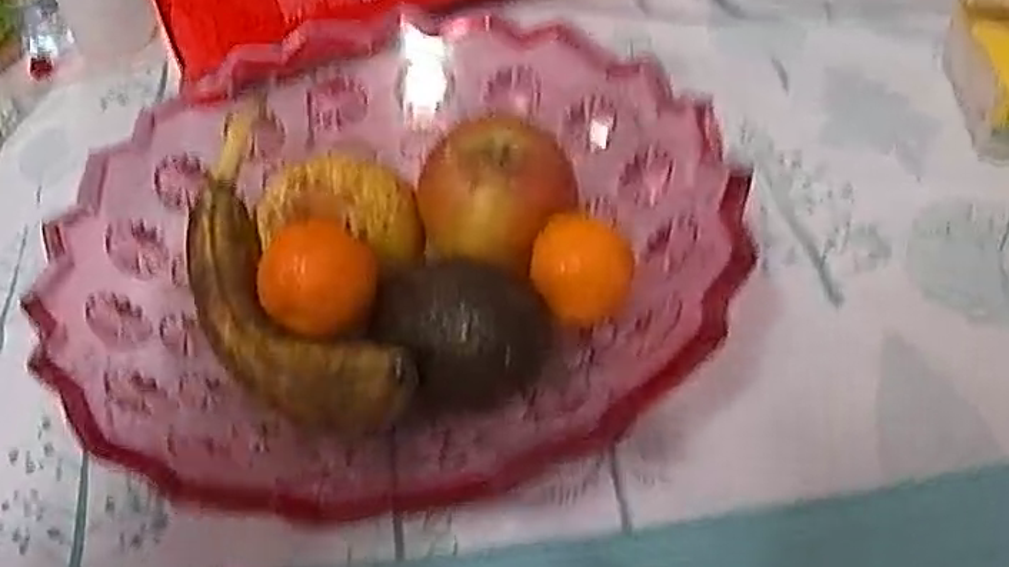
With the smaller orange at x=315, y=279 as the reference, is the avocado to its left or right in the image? right
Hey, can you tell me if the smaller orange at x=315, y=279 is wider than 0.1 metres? no
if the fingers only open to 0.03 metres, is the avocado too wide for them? yes
